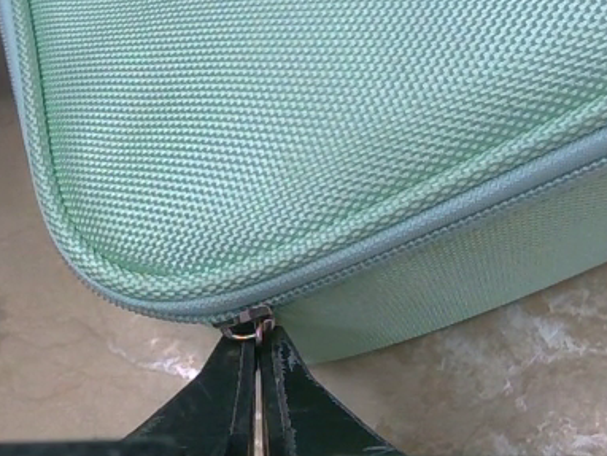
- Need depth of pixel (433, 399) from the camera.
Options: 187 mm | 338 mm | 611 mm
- 187 mm
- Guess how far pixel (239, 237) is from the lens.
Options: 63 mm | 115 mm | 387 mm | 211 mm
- 115 mm
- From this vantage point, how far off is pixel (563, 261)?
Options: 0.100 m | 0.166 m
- 0.166 m
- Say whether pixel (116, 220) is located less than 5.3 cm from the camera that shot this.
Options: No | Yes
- No
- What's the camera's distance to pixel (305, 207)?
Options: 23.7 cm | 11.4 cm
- 11.4 cm
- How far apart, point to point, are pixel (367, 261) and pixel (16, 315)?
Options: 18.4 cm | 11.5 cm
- 18.4 cm
